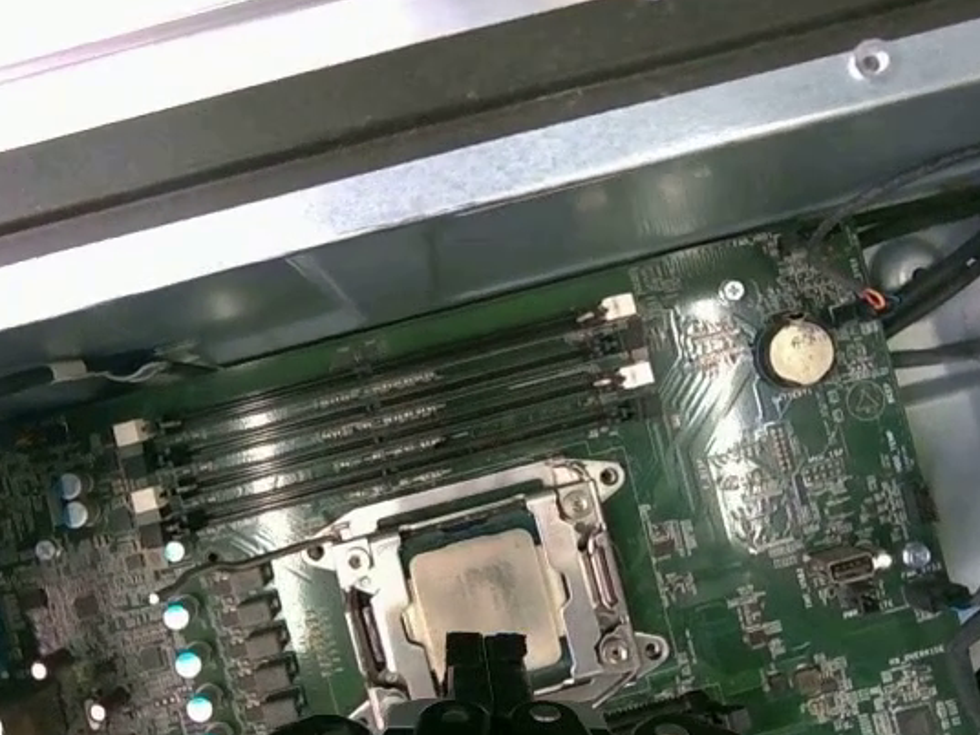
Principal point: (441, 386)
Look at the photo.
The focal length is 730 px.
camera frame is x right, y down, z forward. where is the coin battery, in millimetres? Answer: (109, -12, 221)
